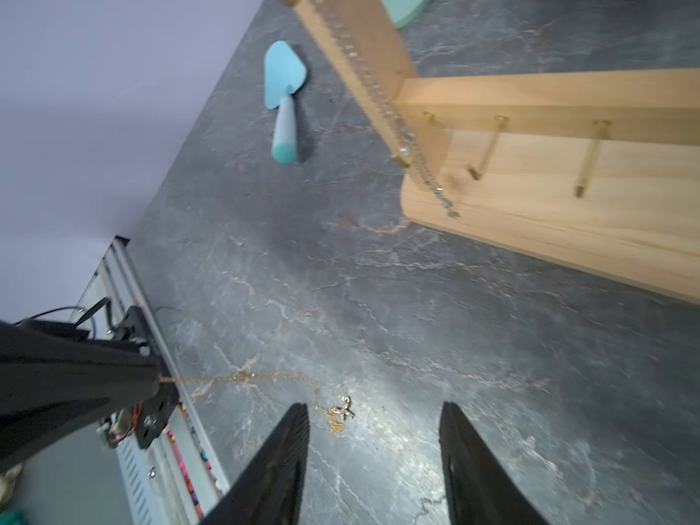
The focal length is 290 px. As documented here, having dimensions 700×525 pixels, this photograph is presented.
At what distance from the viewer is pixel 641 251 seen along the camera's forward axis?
5.76 inches

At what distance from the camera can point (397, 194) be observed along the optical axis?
261 millimetres

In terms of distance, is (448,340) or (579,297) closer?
(579,297)

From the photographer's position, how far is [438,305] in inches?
8.42

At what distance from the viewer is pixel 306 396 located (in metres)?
0.26

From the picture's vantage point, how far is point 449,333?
20.4cm

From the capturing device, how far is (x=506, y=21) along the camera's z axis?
242mm

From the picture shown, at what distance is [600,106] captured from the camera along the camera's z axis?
105 millimetres

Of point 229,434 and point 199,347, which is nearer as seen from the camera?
point 229,434

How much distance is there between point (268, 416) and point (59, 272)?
21.82 inches

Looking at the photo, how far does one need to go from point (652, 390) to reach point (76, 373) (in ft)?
0.89

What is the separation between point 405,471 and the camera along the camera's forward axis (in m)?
0.20

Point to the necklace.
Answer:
[267,376]

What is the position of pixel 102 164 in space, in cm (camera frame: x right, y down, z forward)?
(-43.0, -16.1, 54.3)

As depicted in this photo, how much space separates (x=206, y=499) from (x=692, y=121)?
1.357 ft

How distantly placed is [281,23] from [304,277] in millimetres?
416

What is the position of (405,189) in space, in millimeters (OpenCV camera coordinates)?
(48, -58, 243)

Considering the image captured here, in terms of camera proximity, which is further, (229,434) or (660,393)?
(229,434)
